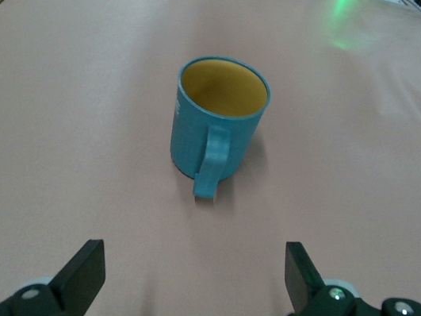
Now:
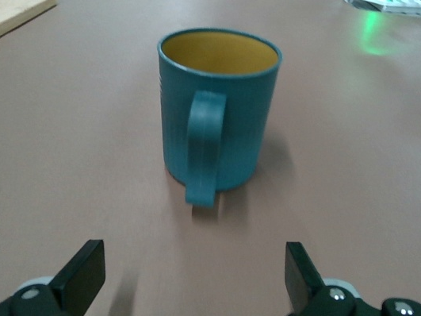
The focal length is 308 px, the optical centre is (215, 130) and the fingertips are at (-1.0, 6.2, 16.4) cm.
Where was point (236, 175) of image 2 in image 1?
[227, 172]
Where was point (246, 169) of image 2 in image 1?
[235, 165]
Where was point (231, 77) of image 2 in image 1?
[235, 119]
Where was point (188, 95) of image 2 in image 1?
[202, 125]
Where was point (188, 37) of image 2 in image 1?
[199, 66]
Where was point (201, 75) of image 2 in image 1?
[215, 116]
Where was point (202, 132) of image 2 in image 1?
[214, 158]
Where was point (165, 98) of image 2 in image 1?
[181, 121]
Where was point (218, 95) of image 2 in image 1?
[225, 129]
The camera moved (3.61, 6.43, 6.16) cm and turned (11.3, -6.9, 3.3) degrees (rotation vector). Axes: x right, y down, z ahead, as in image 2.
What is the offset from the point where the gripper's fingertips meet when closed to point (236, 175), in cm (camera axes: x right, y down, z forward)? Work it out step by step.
In image 1: (227, 172)
Lens distortion: small
Corrected for the turn = (227, 172) rotated by (-11.3, 6.9, -3.3) degrees = (271, 236)
Disparity in y = 236 - 175 = 61 px
Pixels from centre = 236 - 130 = 106 px
Depth = (focal length * move down - pixels from centre * move ahead) / disparity = (308 * 6.43 - 106 * 6.16) / 61 = (1980.44 - 652.96) / 61 = 1327.48 / 61 = 21.8 cm
Right of the camera = (x - centre x) * depth / focal length = (236 - 215) * 21.8 / 308 = 1.5 cm
Down from the camera = (y - centre y) * depth / focal length = (175 - 130) * 21.8 / 308 = 3.2 cm
From the fingertips = (right, down, depth) - fingertips = (1.5, 3.2, 21.8) - (-1.0, 6.2, 16.4) = (2.5, -3.0, 5.4) cm
Would closing now pinch that exact spot? no
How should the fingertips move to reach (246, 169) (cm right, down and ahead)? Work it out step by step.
In image 1: (235, 165)
Lens distortion: small
Corrected for the turn = (235, 165) rotated by (-11.3, 6.9, -3.3) degrees = (278, 228)
Disparity in y = 228 - 169 = 59 px
Pixels from centre = 228 - 130 = 98 px
Depth = (focal length * move down - pixels from centre * move ahead) / disparity = (308 * 6.43 - 98 * 6.16) / 59 = (1980.44 - 603.68) / 59 = 1376.76 / 59 = 23.3 cm
Right of the camera = (x - centre x) * depth / focal length = (246 - 215) * 23.3 / 308 = 2.3 cm
Down from the camera = (y - centre y) * depth / focal length = (169 - 130) * 23.3 / 308 = 3.0 cm
From the fingertips = (right, down, depth) - fingertips = (2.3, 3.0, 23.3) - (-1.0, 6.2, 16.4) = (3.3, -3.2, 6.9) cm
Would closing now pinch that exact spot? no
